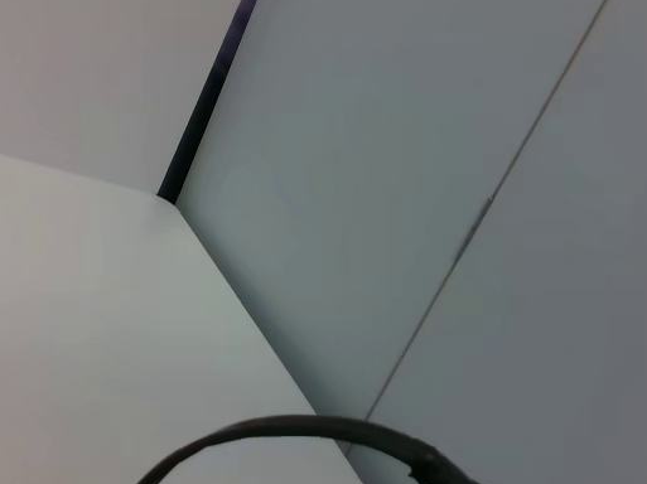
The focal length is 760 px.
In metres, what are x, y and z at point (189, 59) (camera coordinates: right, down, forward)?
(-0.134, -0.183, 0.775)

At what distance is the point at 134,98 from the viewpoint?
0.771 metres

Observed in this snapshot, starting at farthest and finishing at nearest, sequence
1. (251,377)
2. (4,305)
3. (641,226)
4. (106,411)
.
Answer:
(251,377)
(4,305)
(106,411)
(641,226)

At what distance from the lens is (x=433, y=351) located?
51.5 centimetres

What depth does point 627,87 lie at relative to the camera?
1.414 ft

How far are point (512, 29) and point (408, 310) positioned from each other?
20.2 cm

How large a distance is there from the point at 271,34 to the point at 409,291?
0.334 metres

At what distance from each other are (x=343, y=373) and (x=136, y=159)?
0.360 m

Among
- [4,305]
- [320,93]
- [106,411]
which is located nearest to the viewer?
[106,411]

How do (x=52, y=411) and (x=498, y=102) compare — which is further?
(x=498, y=102)

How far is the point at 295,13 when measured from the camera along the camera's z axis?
28.42 inches

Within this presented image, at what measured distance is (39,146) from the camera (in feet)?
2.475

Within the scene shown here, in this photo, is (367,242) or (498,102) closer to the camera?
(498,102)

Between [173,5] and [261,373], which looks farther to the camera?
[173,5]

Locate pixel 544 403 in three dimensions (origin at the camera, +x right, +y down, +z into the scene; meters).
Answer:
(0.127, 0.093, 0.438)

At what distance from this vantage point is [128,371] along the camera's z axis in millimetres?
512

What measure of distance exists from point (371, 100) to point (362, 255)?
126mm

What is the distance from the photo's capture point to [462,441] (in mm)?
482

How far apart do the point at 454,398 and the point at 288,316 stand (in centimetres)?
20.3

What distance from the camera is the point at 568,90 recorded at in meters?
0.463

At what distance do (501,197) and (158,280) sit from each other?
31.0 cm

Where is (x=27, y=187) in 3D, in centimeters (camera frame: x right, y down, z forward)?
(-27.0, -5.0, 70.4)

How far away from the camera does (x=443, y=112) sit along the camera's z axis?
0.545 meters
